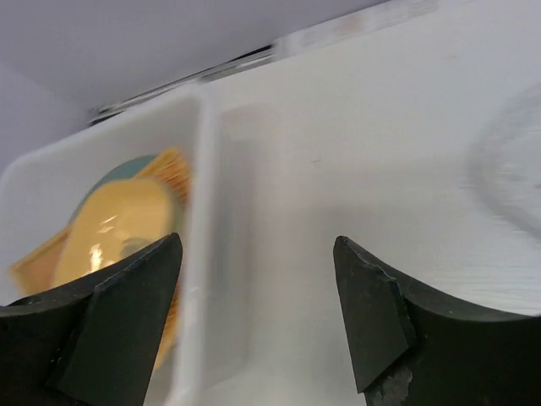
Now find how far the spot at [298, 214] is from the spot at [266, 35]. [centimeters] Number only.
30.3

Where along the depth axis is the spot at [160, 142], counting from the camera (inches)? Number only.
16.0

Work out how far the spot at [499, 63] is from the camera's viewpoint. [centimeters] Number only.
31.9

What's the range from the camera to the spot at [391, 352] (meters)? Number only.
0.083

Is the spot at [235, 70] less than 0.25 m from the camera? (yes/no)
No.

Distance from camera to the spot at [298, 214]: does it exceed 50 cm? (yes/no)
No.

